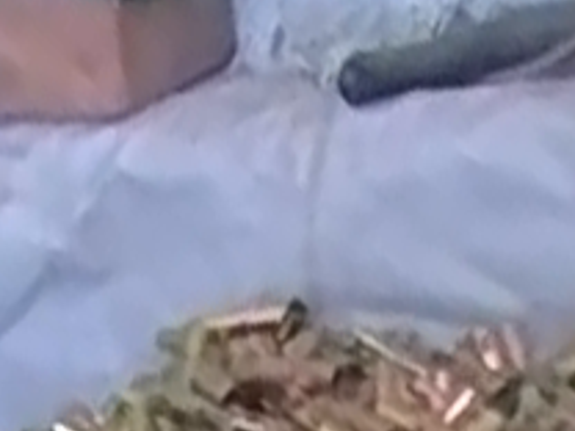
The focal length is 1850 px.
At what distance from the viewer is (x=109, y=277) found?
0.749 meters

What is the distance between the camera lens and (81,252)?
2.444 feet

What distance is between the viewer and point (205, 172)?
0.693m

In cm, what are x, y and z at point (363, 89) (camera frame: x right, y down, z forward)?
(2.7, -4.6, 68.8)

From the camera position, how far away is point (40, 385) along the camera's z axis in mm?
791

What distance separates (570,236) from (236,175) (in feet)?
0.416

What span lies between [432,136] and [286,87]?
68 millimetres

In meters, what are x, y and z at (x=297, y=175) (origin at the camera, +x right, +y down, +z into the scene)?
(0.003, -0.015, 0.688)

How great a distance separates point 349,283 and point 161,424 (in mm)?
98

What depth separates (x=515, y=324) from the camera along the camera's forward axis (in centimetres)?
67.1

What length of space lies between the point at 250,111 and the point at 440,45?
0.076m

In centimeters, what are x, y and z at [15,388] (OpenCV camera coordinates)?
(-11.8, 7.5, 79.5)

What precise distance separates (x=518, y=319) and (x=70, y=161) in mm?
190

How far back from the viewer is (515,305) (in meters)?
0.666

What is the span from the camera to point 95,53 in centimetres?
71.4

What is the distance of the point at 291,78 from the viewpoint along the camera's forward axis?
0.716 metres

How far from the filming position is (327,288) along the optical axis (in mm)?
691
